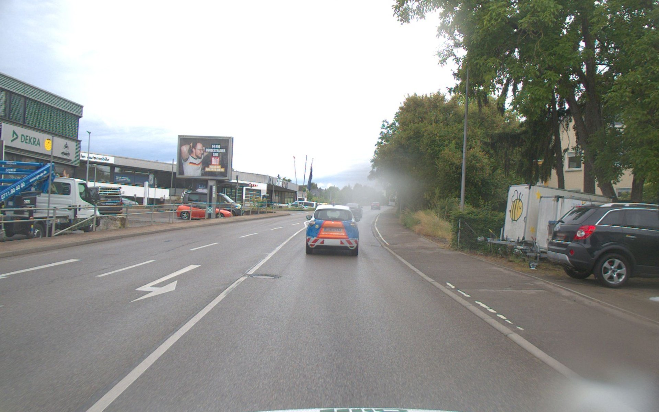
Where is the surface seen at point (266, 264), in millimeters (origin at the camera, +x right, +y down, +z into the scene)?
(-1699, 1473, 13789)

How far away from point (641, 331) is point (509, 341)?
6.56ft

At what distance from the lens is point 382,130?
71052mm

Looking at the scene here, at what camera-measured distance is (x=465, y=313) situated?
320 inches

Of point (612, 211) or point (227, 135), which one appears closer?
point (612, 211)

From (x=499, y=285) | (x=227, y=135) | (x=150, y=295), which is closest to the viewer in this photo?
(x=150, y=295)

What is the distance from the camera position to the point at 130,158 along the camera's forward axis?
69000 mm

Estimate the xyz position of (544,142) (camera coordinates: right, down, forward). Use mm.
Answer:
(9735, -2637, 25733)

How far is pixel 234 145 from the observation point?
3835cm

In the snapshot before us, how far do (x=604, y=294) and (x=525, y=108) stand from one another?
1015cm

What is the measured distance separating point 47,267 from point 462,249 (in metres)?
13.8

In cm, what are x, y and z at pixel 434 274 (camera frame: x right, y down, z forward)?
(229, 159, 1279)

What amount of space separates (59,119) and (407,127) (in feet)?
80.5

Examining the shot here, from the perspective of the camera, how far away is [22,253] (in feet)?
45.1

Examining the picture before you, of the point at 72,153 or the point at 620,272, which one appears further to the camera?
the point at 72,153

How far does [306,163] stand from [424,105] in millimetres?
30275

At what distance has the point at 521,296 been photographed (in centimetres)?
974

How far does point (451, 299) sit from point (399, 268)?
15.5ft

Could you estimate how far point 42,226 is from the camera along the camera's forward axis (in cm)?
1870

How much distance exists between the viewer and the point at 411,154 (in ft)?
146

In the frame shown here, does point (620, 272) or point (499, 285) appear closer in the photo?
point (499, 285)

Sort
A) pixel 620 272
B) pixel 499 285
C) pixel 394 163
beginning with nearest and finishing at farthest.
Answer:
pixel 499 285 < pixel 620 272 < pixel 394 163

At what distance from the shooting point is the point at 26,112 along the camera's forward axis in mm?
28580
